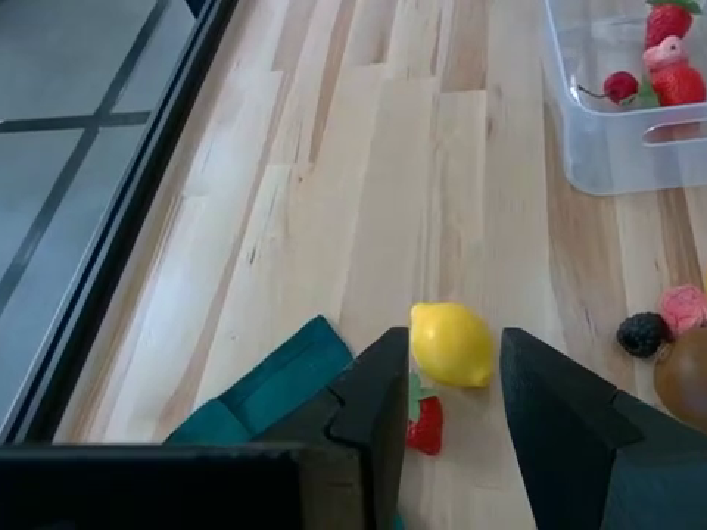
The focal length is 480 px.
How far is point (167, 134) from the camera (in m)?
0.416
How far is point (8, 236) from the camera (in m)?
1.710
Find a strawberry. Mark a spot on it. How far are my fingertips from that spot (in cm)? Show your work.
Where the fingertips would meet: at (464, 352), depth ~ 11.0 cm
Strawberry: at (660, 21), depth ~ 35.0 cm
Ahead = object depth - fingertip depth = 35.0 - 11.0 = 24.0 cm
Right of the fingertips ~ 16.8 cm
Down from the fingertips ~ -20.3 cm
Distance = sqrt(ahead**2 + right**2 + down**2) = sqrt(24.0**2 + 16.8**2 + (-20.3)**2) = 35.6 cm
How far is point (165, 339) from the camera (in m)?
0.331
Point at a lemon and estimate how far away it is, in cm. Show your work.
Position in the image: (451, 337)
Edge pixels: (452, 304), (452, 384)
Apparent size = 384 - 304 = 80 px
Physical size ~ 4.5 cm
Depth = focal length * physical size / apparent size = 480 * 4.5 / 80 = 27.0 cm
